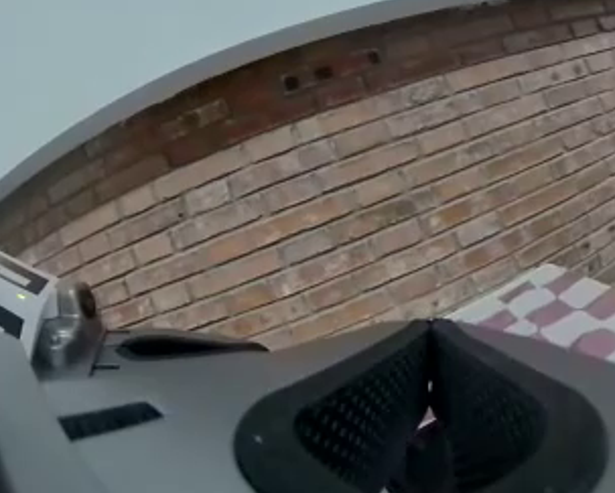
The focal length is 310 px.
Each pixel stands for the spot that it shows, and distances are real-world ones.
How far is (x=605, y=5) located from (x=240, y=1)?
3.337 ft

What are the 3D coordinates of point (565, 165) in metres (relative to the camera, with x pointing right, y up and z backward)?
(0.618, 0.179, -0.552)

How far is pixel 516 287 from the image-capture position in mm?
587

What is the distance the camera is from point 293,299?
72.9cm

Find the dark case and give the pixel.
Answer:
(413, 469)

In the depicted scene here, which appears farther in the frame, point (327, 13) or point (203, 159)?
point (203, 159)

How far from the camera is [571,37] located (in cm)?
47.4

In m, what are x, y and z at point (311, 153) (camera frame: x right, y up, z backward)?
(0.002, 0.198, -0.664)

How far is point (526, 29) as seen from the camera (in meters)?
0.502

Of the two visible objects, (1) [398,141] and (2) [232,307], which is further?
(2) [232,307]

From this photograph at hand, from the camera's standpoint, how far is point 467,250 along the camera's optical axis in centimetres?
63.8

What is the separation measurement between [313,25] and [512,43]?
19.43 inches

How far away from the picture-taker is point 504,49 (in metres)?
0.529

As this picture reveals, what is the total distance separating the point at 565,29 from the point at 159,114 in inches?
42.19

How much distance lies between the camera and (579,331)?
14.30 inches

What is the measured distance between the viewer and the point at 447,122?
0.594 m

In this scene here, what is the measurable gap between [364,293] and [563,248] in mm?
511

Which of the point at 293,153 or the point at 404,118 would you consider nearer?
the point at 404,118
